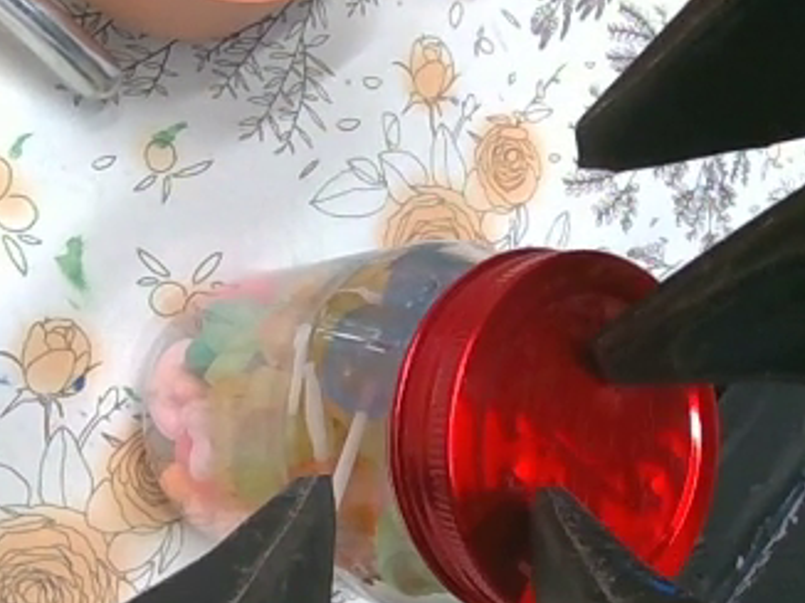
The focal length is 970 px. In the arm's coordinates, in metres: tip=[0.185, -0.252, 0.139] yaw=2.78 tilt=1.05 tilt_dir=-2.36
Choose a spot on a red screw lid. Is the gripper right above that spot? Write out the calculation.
Red screw lid: at (502, 413)
Spot straight below the gripper: (428, 504)
Error right in the image ≈ 0.007 m
Error up in the image ≈ 0.015 m
Image right, in the arm's axes = (cos(yaw), sin(yaw)) = (cos(2.78), sin(2.78)) = (-0.935, 0.354)
Image up, in the arm's axes = (-sin(yaw), cos(yaw)) = (-0.354, -0.935)
Move = error right × image right + error up × image up = 0.007 × (-0.935, 0.354) + 0.015 × (-0.354, -0.935) = (-0.012, -0.012) m
Target = tip + move = (0.185, -0.252) + (-0.012, -0.012) = (0.173, -0.264) m
Length of the move = √((-0.012)² + (-0.012)²) = 0.017 m
Lined up (within 0.02 m)? 0.017 < 0.02, so yes
